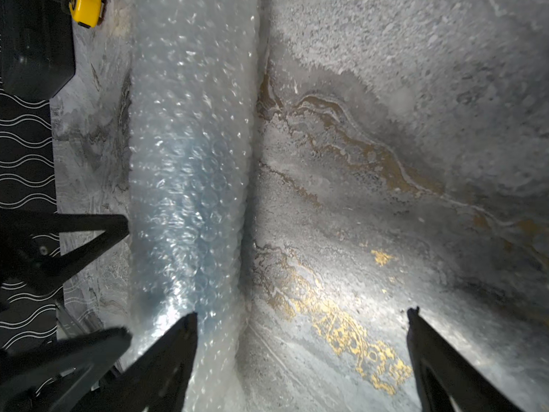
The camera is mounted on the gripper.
Query: Given the gripper's current pointing direction, how far ahead of the fingertips is the bubble wrap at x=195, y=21 (centimetres)? Answer in a sentence.
Result: In the pointing direction, the distance still to close between the jaws and the bubble wrap is 9.3 centimeters.
Query: can u tell if the bubble wrap is left or right of gripper
Tell me briefly.
Result: Measured against the claw, the bubble wrap lies left.
Query: Please report the up or down distance, in the wrist camera image, between the gripper's pointing line and the bubble wrap. Give it in centimetres. Answer in a sentence.
Result: In tool coordinates, the vertical delta from the gripper's pointing axis to the bubble wrap is 10.7 centimeters up.
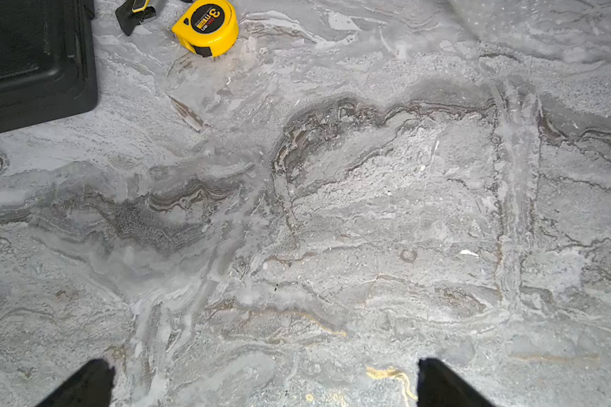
Query: Given the gripper's current pointing direction, how far ahead of the fingertips is the yellow tape measure at x=204, y=29 (centimetres)? Answer in a sentence.
Result: In the pointing direction, the distance still to close between the jaws and the yellow tape measure at x=204, y=29 is 30.1 centimeters.
Query: can u tell if the yellow tape measure at x=204, y=29 is left or right of gripper
Answer in a sentence.
Result: Measured against the claw, the yellow tape measure at x=204, y=29 lies left.
Query: Please report the up or down distance, in the wrist camera image, between the gripper's pointing line and the yellow tape measure at x=204, y=29. Give it in centimetres. Answer in a sentence.
Result: In tool coordinates, the vertical delta from the gripper's pointing axis to the yellow tape measure at x=204, y=29 is 8.6 centimeters up.
